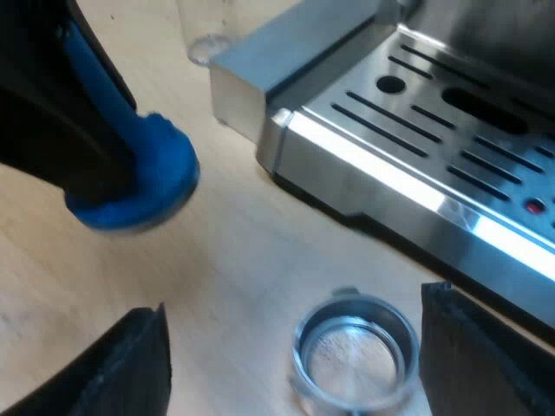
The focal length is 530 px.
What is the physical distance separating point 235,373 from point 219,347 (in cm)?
1.7

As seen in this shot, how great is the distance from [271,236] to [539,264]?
0.490 ft

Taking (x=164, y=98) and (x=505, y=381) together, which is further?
(x=164, y=98)

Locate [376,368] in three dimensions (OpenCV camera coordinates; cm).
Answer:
(4.8, 7.9, 27.7)

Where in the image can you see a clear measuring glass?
(204, 30)

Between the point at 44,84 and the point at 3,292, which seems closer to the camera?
the point at 44,84

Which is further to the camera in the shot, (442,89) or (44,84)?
(442,89)

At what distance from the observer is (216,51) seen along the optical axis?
41.7 cm

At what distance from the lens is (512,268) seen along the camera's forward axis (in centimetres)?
26.8

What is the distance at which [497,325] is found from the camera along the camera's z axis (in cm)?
9.4

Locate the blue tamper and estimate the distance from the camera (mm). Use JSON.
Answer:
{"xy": [143, 178], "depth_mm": 185}

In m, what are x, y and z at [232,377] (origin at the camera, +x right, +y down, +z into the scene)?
(-0.027, 0.082, 0.274)

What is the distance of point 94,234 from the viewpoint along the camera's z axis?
0.325 meters

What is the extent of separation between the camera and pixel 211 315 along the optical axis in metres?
0.294

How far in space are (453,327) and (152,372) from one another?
58 millimetres

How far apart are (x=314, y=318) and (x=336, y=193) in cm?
8.7

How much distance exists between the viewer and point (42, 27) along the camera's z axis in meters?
0.145

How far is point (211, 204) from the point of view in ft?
1.123

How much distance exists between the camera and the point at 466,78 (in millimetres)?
341
